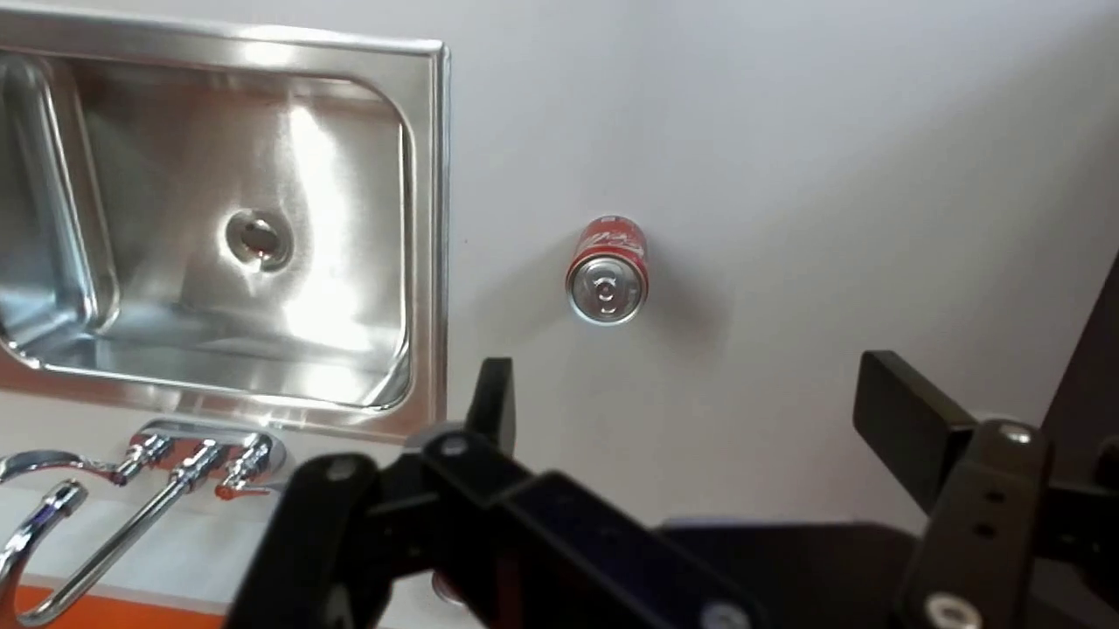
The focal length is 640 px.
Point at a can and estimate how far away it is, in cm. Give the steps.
Position in the image: (608, 273)
Edge pixels: (568, 269), (646, 269)
Span in pixels = 646 - 568 = 78 px
Actual span ≈ 5.3 cm
Depth = focal length × actual span / span in pixels = 640 × 5.3 / 78 = 43.5 cm
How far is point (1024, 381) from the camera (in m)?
0.537
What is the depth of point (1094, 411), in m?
0.505
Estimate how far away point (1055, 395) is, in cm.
53.8
